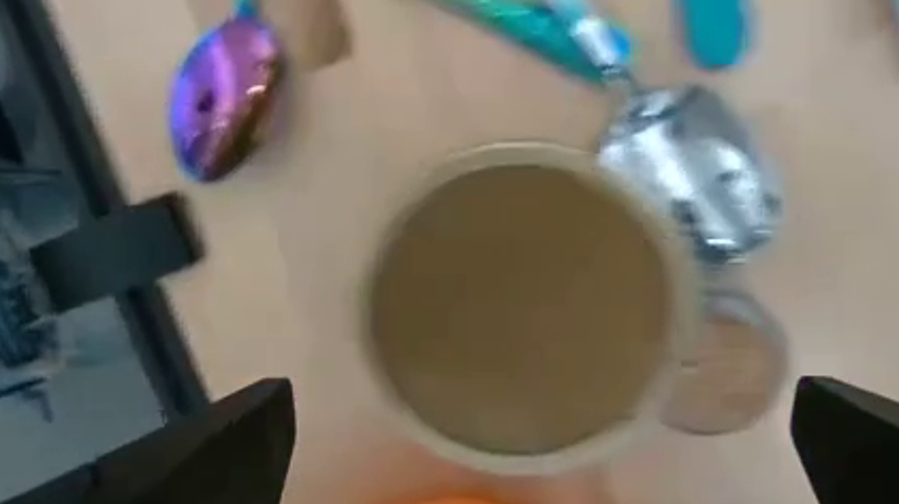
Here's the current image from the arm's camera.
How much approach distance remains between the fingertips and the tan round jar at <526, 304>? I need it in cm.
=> 1.1 centimetres.
